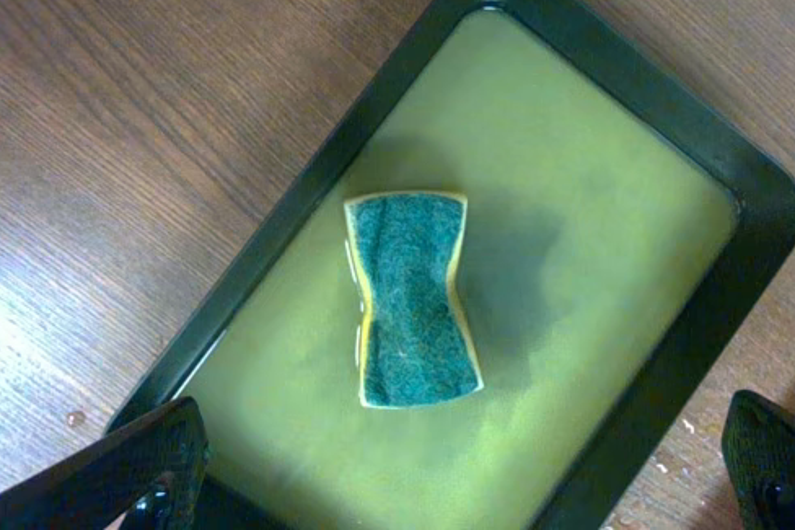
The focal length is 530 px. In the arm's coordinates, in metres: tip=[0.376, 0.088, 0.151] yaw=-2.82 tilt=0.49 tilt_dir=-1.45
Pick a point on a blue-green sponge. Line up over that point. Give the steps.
Blue-green sponge: pixel (419, 361)
Going straight down, the gripper lands at: (433, 325)
Gap right in the image ≈ -0.006 m
Gap up in the image ≈ -0.015 m
Image right, in the arm's axes = (cos(yaw), sin(yaw)) = (cos(-2.82), sin(-2.82)) = (-0.949, -0.316)
Image up, in the arm's axes = (-sin(yaw), cos(yaw)) = (0.316, -0.949)
Move = gap right * image right + gap up * image up = -0.006 * (-0.949, -0.316) + (-0.015) * (0.316, -0.949) = (0.001, 0.016) m
New position = tip + move = (0.376, 0.088) + (0.001, 0.016) = (0.377, 0.104) m
Length of the move = sqrt(0.001^2 + 0.016^2) = 0.016 m
Lined up before moving (within 0.02 m)? 0.016 < 0.02, so yes
